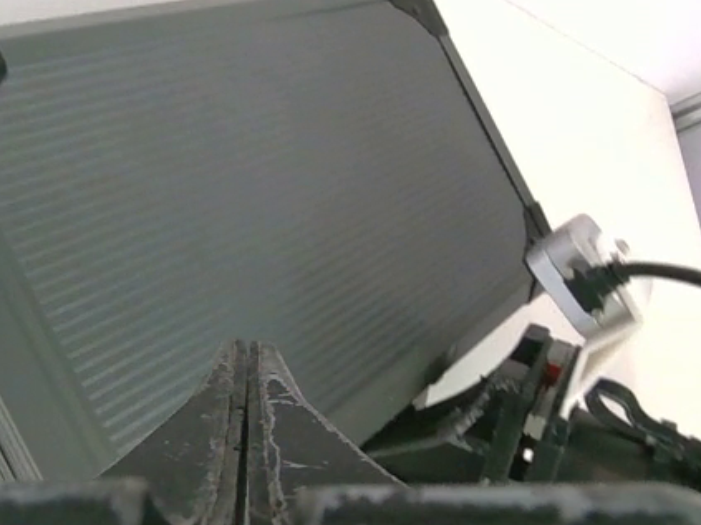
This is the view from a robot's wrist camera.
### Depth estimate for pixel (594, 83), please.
Maybe 80.3 cm.

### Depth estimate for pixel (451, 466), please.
Maybe 32.7 cm.

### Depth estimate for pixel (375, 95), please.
Maybe 37.4 cm.

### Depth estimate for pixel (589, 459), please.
Maybe 30.6 cm.

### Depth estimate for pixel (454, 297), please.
Maybe 36.8 cm.

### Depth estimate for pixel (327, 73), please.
Maybe 35.3 cm.

